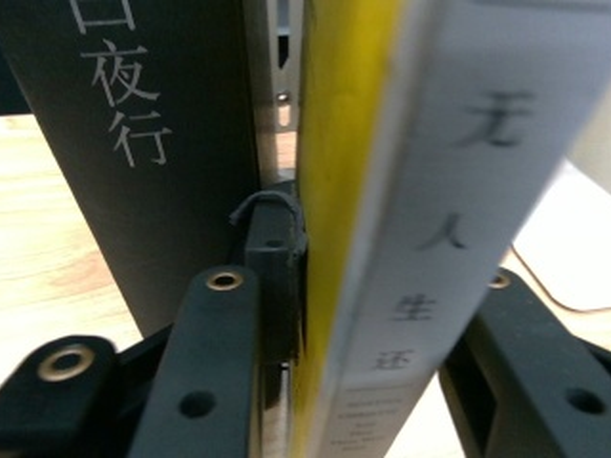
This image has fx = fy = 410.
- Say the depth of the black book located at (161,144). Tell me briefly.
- The distance between the lens and the black book located at (161,144) is 0.075 metres.
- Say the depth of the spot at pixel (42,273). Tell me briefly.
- The distance between the lens and the spot at pixel (42,273) is 0.191 metres.
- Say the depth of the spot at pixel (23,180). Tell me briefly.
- The distance between the lens and the spot at pixel (23,180) is 0.247 metres.
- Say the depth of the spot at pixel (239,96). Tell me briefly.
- The distance between the lens and the spot at pixel (239,96) is 0.073 metres.
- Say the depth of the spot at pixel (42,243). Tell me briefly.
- The distance between the lens and the spot at pixel (42,243) is 0.206 metres.
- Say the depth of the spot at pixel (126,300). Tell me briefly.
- The distance between the lens and the spot at pixel (126,300) is 0.095 metres.
